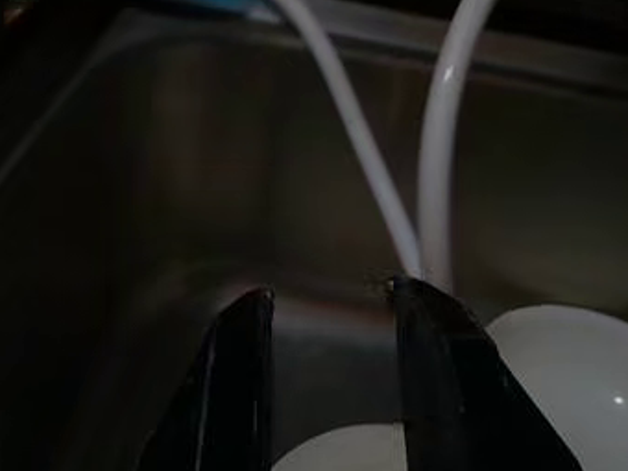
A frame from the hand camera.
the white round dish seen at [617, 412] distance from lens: 41 cm
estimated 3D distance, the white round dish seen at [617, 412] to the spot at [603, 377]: 2 cm
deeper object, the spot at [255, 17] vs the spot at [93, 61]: the spot at [255, 17]
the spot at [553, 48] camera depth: 40 cm
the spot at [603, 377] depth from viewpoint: 43 cm
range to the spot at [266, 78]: 39 cm
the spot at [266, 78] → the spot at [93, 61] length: 9 cm
